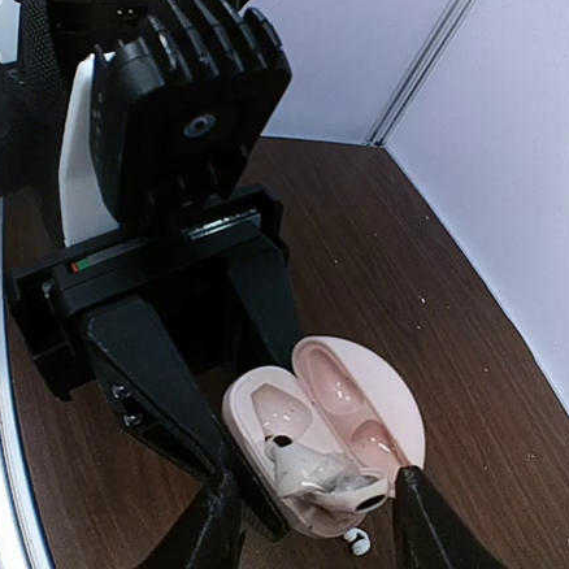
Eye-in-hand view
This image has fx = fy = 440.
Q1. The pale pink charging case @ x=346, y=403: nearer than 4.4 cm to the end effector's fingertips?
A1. Yes.

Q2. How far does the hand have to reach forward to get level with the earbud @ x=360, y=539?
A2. 14.8 cm.

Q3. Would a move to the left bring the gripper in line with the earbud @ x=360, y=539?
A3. No.

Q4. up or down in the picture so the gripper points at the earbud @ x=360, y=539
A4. Down.

